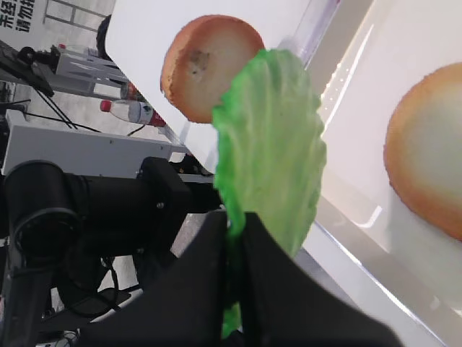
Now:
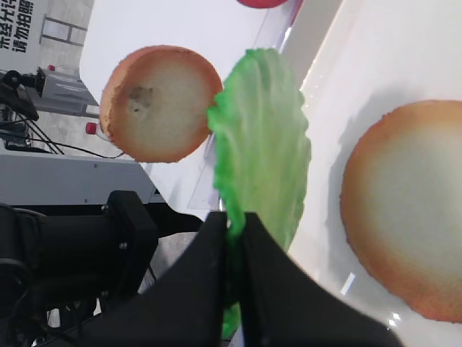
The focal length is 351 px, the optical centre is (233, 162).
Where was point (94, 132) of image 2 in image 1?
[109, 110]
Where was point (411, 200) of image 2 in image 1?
[450, 145]
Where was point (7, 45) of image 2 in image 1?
[11, 24]
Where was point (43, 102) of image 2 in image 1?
[54, 80]
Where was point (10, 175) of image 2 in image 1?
[30, 147]
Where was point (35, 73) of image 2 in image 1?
[48, 50]
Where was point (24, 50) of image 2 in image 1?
[27, 29]
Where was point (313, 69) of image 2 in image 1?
[357, 38]
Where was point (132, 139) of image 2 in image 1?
[188, 99]
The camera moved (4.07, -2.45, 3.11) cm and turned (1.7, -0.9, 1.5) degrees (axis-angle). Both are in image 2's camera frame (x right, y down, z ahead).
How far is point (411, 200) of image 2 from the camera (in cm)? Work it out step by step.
Match in image 1: (450, 145)
Lens distortion: small
Without the rotation = (450, 145) rotated by (-1.7, 0.9, -1.5) degrees = (457, 150)
Shift in y = 150 − 200 = -50 px
Pixels from centre = 150 − 162 = -12 px
Depth = (focal length × move down − pixels from centre × move ahead) / shift = (351 × (-2.45) − (-12) × 3.11) / (-50) = (-859.95 − (-37.32)) / (-50) = -822.63 / (-50) = 16.5 cm
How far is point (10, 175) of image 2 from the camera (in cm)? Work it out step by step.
Match in image 1: (30, 147)
Lens distortion: small
Without the rotation = (30, 147) rotated by (-1.7, 0.9, -1.5) degrees = (37, 163)
Shift in x = 37 − 10 = 27 px
Pixels from centre = 37 − 233 = -196 px
Depth = (focal length × move right − pixels from centre × move ahead) / shift = (351 × 4.07 − (-196) × 3.11) / 27 = (1428.57 − (-609.56)) / 27 = 2038.13 / 27 = 75.5 cm
